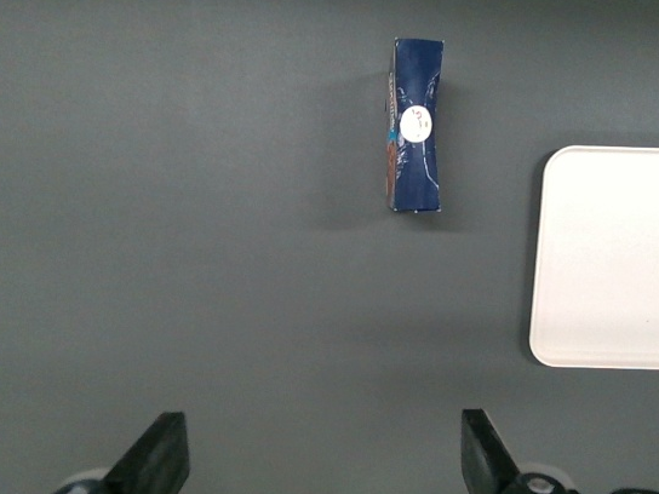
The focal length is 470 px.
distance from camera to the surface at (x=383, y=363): 534 mm
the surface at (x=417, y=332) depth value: 526 mm
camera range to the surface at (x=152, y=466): 126 mm
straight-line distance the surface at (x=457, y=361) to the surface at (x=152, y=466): 453 mm
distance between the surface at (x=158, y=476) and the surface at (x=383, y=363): 426 mm
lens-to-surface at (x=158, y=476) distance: 129 mm
